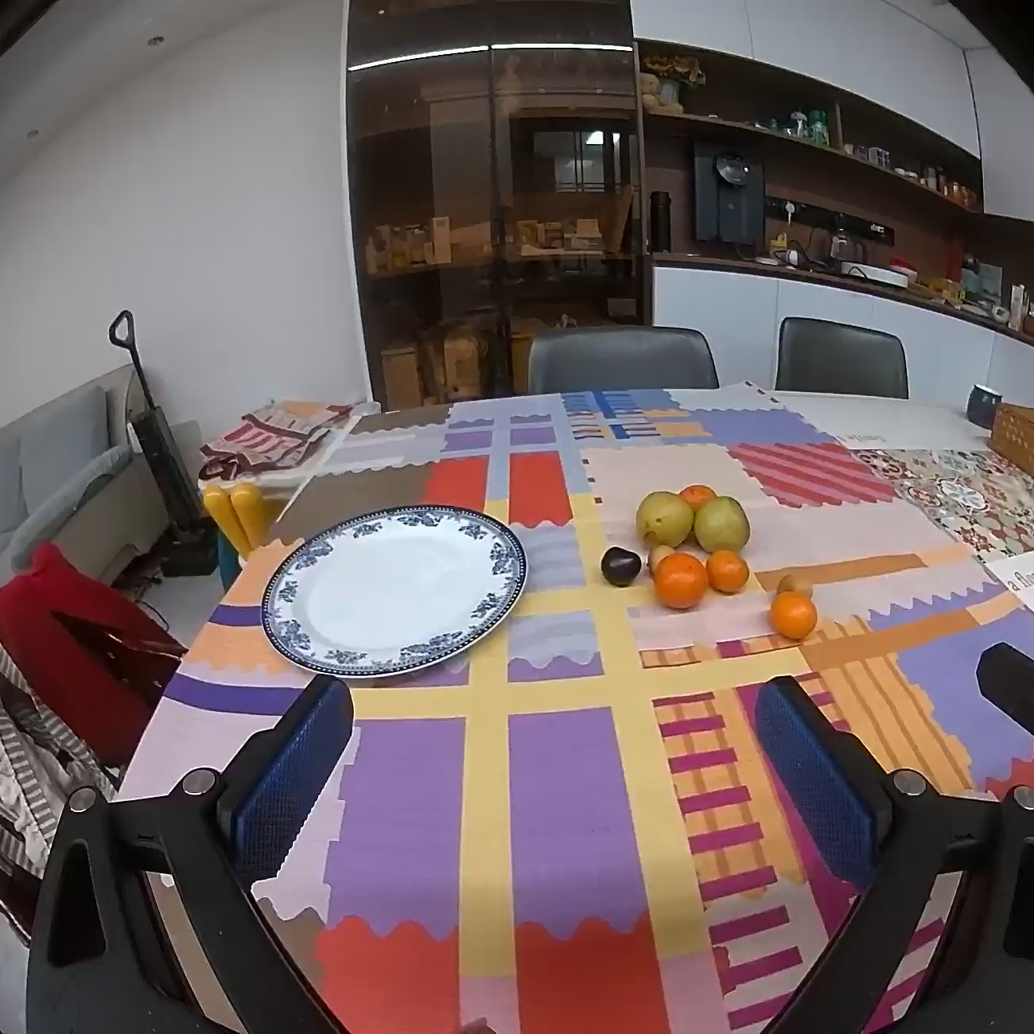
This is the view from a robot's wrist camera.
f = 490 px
Determine whether the orange at (680, 579) is wider than 0.06m.
a: Yes
b: No

b

What is the Euclidean distance between the blue-and-white plate at (393, 590) and the orange at (680, 579)?
a: 0.22m
b: 0.06m
c: 0.10m
d: 0.15m

a

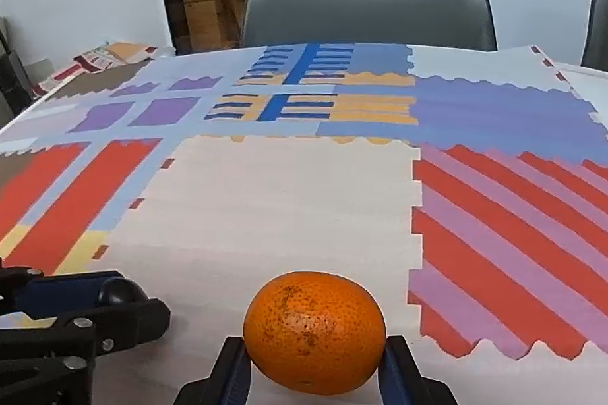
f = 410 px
Determine whether the large orange is wider than 0.07m.
a: No
b: Yes

a

